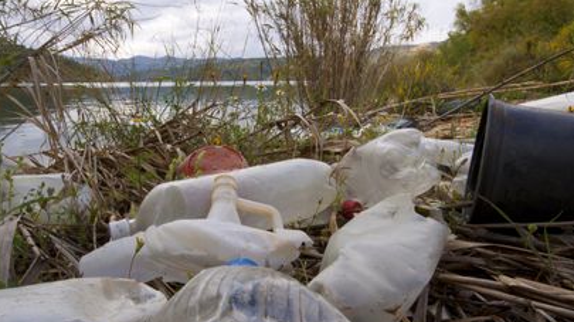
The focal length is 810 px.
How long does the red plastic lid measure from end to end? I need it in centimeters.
9.6

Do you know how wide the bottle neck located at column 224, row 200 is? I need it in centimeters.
2.9

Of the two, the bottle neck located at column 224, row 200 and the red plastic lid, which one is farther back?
red plastic lid

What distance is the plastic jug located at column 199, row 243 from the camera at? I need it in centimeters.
86.7

